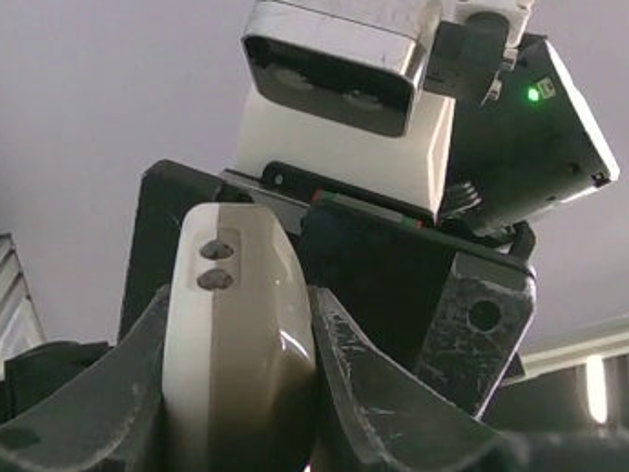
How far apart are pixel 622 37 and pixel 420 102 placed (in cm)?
68.8

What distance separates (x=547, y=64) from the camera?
246 millimetres

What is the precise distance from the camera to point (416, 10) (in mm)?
165

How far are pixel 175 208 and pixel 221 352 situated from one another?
0.108 metres

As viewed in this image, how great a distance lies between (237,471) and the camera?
89mm

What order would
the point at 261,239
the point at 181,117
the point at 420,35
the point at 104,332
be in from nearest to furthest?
the point at 261,239 < the point at 420,35 < the point at 181,117 < the point at 104,332

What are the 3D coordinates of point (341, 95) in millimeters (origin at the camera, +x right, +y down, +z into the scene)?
(7, -36, 182)

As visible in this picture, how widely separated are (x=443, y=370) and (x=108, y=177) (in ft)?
2.091

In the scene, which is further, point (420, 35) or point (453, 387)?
point (453, 387)

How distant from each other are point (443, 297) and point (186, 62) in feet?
1.976

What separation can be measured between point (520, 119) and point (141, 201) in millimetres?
133

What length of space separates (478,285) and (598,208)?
0.728 m

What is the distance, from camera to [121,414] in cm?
8.0

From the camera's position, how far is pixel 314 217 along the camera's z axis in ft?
0.648

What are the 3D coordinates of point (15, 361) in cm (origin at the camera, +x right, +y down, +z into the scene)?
(-21.2, 8.9, 49.4)

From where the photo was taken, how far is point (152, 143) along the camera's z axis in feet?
2.494

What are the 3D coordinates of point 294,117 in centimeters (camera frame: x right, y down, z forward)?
(-0.6, -3.4, 20.3)

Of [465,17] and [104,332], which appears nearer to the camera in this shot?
[465,17]

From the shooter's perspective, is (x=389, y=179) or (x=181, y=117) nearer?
(x=389, y=179)

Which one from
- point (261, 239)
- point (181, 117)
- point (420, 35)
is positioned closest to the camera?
point (261, 239)

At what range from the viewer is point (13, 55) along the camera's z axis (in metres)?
0.705

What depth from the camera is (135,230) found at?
0.194 m

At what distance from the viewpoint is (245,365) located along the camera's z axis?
0.292 ft
